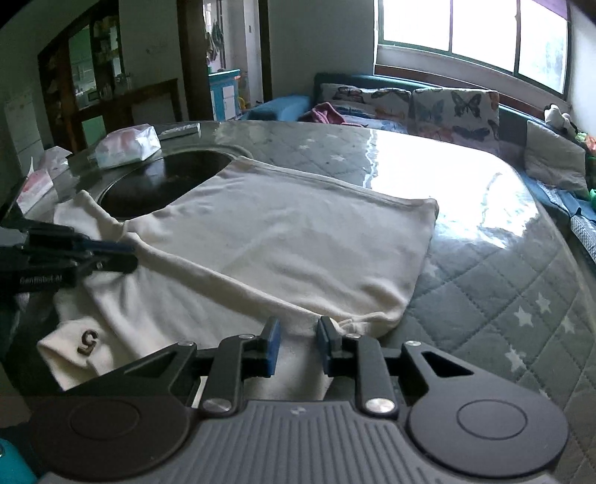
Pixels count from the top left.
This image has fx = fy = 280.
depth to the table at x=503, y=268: 0.221 m
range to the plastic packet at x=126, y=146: 0.435 m
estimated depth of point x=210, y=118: 2.444 m
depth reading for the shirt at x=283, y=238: 0.252 m
